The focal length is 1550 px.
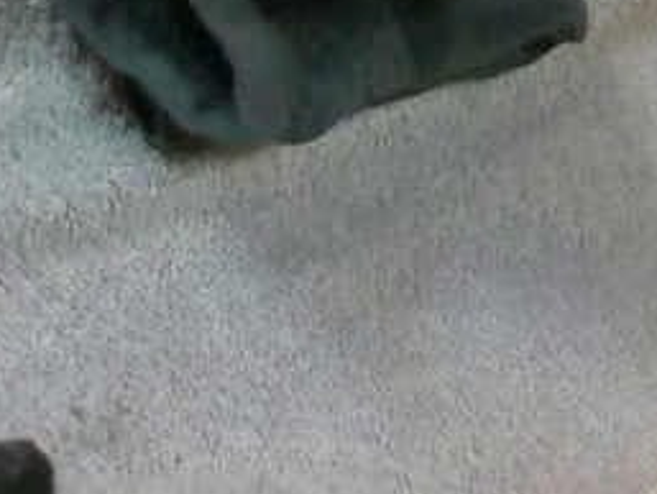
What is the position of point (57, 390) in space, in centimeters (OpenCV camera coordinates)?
(-6.1, 3.2, 36.0)

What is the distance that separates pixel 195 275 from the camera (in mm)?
384

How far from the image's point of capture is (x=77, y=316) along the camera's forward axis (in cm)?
36.7

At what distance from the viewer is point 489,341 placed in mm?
423

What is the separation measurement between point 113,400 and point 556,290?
136 millimetres

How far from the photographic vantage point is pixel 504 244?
0.43 m

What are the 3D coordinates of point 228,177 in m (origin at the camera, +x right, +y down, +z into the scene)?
(-0.025, -0.017, 0.394)

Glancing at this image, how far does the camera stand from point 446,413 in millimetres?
410

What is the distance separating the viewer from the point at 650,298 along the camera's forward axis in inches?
17.86

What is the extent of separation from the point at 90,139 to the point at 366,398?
95 millimetres

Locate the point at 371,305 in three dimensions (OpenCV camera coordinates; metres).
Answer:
(0.011, 0.015, 0.407)

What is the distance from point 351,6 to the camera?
389 millimetres

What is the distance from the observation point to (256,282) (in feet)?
1.28

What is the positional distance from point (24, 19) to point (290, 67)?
6.7 cm

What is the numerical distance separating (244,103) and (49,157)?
0.05 m

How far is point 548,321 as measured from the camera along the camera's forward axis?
43.4 centimetres

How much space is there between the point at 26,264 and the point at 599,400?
166 mm

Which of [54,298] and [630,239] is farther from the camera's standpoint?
[630,239]

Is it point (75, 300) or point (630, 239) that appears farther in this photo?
point (630, 239)

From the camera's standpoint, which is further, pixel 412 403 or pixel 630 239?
pixel 630 239
